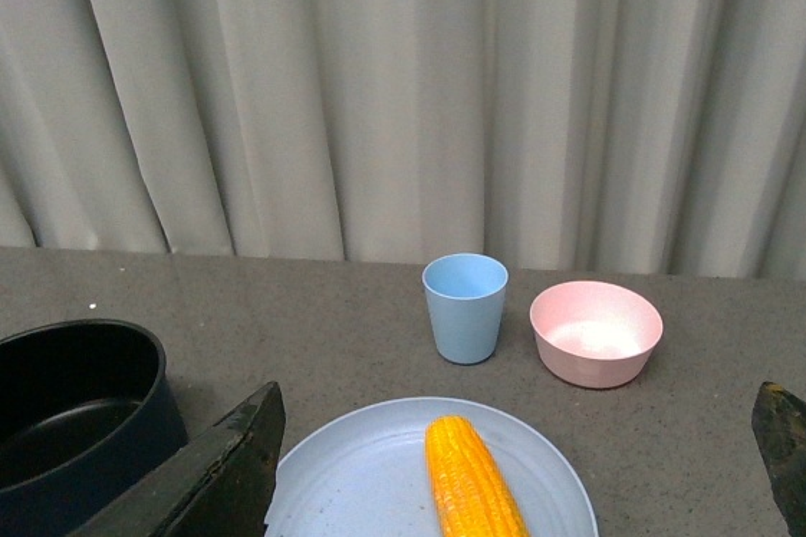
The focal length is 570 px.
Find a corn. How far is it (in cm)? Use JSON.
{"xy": [482, 511], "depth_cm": 34.0}
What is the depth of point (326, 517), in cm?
39.3
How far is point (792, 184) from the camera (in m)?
0.66
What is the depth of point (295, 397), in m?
0.51
